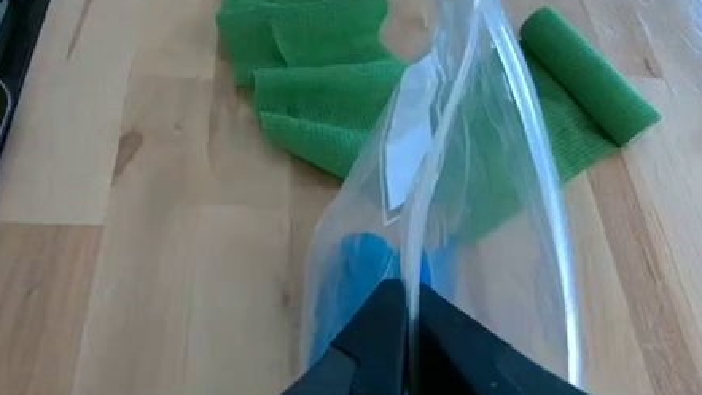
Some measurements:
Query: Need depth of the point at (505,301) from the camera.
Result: approx. 25.1 cm
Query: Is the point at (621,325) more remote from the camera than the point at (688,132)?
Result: no
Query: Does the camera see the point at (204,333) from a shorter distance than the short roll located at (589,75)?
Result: yes
